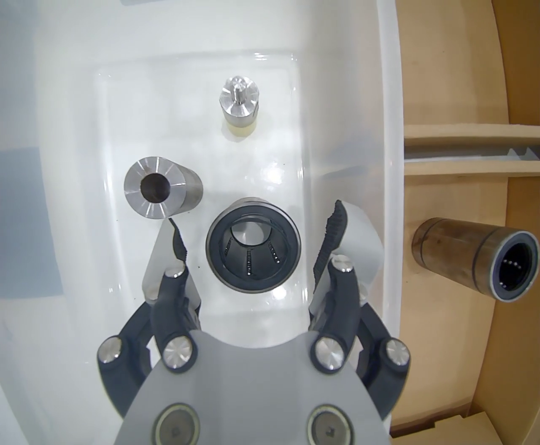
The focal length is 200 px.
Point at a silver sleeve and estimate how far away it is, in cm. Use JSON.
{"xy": [162, 194], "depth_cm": 12.7}
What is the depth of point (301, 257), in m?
0.18
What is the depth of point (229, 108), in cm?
12.2
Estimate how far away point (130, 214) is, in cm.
17.0
